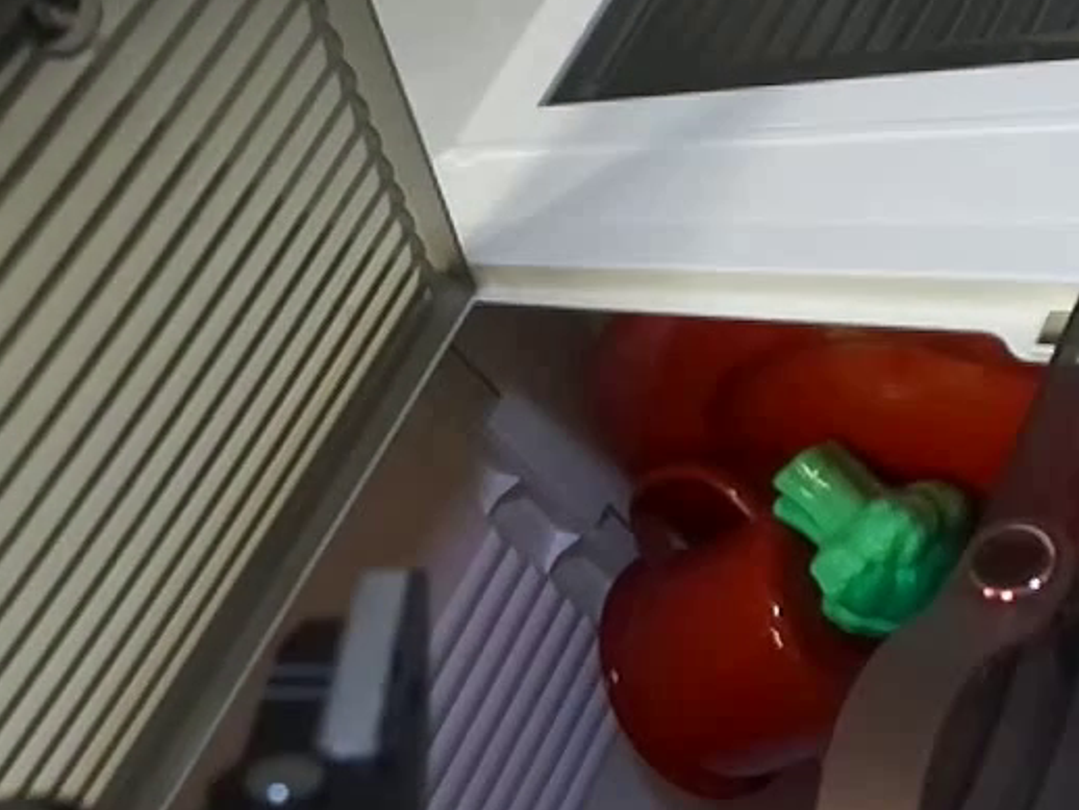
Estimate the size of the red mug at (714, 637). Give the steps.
True span ≈ 10.8 cm
Opposite edges: (635, 488), (785, 770)
Apparent span = √((785 − 635)² + (770 − 488)²) = 319 px
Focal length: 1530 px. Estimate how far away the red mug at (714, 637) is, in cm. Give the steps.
Depth = focal length × true span ÷ apparent span = 1530 × 10.8 ÷ 319 = 51.8 cm
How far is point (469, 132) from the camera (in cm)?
47.9
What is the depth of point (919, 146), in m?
0.350
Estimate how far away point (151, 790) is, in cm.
39.8
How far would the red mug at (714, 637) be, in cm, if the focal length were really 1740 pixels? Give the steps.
Depth = focal length × true span ÷ apparent span = 1740 × 10.8 ÷ 319 = 58.9 cm
